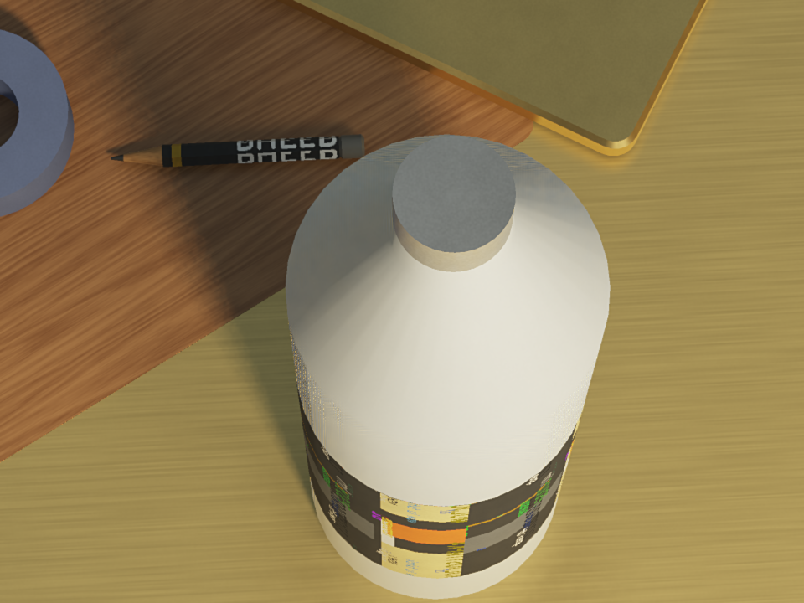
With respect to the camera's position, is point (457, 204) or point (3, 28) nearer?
point (457, 204)

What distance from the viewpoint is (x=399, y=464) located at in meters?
0.74

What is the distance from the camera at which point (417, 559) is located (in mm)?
862

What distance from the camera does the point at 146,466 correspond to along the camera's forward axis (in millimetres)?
942

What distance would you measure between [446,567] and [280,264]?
0.485 feet

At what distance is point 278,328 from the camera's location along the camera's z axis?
957 mm

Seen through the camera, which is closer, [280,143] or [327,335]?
[327,335]

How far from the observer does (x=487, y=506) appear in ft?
2.59

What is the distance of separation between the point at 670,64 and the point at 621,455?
0.15 metres

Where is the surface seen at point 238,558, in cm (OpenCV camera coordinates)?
(-5.8, 9.0, 93.3)

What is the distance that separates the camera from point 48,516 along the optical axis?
93.7 centimetres

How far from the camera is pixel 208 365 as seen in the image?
3.126 ft

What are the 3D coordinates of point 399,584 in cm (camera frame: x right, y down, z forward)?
(-0.1, 9.8, 91.4)

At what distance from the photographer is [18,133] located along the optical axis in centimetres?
95.7

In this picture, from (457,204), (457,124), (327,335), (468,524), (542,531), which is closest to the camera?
(457,204)

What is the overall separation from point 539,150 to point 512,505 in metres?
0.21

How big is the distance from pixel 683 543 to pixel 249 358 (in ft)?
0.55
